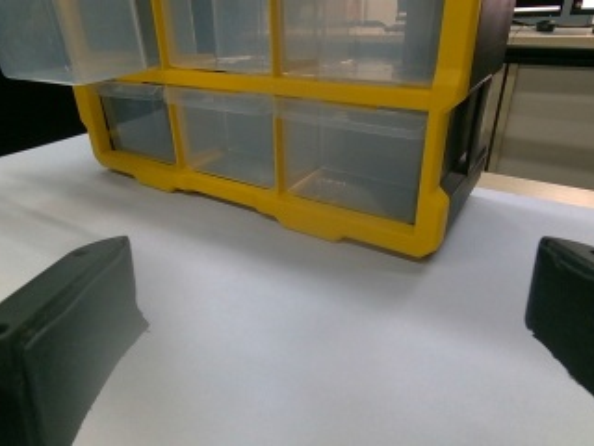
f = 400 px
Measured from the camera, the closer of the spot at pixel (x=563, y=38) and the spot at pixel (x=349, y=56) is the spot at pixel (x=349, y=56).
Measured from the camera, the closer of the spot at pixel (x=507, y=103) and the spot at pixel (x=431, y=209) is the spot at pixel (x=431, y=209).
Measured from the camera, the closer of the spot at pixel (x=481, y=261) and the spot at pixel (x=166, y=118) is the spot at pixel (x=481, y=261).
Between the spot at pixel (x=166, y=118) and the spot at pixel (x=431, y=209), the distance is 27 cm.
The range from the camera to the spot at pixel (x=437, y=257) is 30 cm.
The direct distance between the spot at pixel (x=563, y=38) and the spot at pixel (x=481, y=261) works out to 117 cm.
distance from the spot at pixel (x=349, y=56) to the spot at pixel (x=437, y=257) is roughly 16 cm
